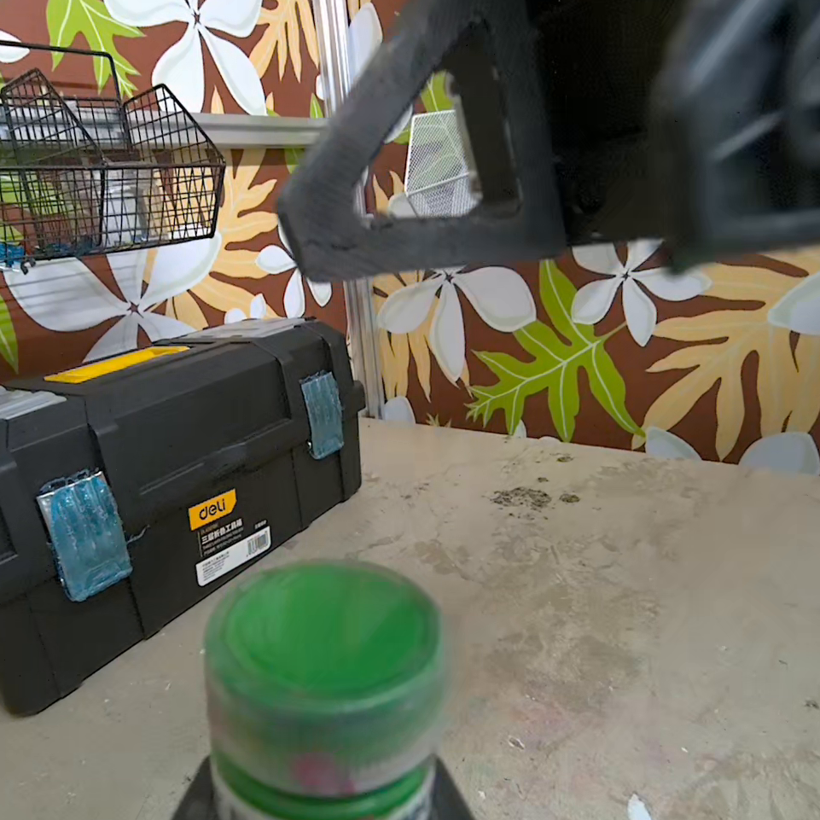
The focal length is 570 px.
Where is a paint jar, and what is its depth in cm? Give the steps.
Location: (324, 634)
Edge pixels: (213, 751), (436, 740)
Size in pixels = √((436 − 213)² + (751 − 740)²) = 223 px
True size ≈ 2.7 cm
Distance = focal length × true size ÷ size in pixels = 570 × 2.7 ÷ 223 = 6.9 cm
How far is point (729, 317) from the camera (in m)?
0.62
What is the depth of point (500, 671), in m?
0.38
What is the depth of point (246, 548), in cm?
51.4
